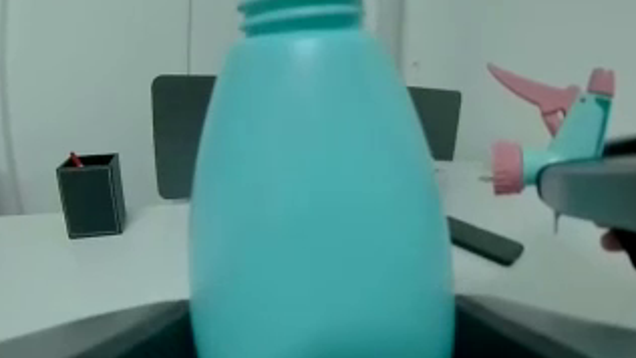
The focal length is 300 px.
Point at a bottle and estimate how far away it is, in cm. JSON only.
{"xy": [321, 260], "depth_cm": 5.3}
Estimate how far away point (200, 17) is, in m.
0.701
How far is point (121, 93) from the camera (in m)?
0.647
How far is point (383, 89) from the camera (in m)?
0.060
